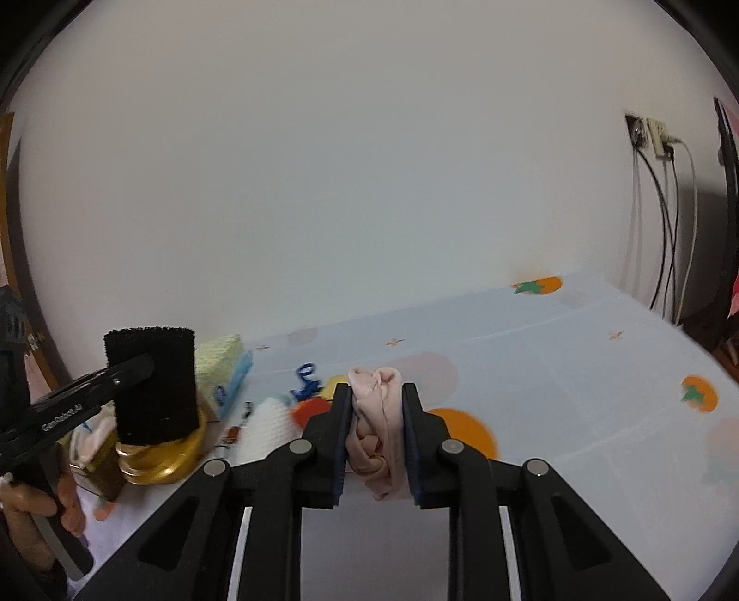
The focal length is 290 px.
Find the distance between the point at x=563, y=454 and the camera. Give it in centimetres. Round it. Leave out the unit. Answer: 14
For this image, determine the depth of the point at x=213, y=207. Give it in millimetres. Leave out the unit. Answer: 357
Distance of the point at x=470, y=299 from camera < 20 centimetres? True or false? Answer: false
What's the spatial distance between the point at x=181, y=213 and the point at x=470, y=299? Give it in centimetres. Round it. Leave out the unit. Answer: 46
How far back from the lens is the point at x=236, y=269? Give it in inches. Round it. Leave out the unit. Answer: 16
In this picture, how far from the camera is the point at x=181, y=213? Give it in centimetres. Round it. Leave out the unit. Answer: 36
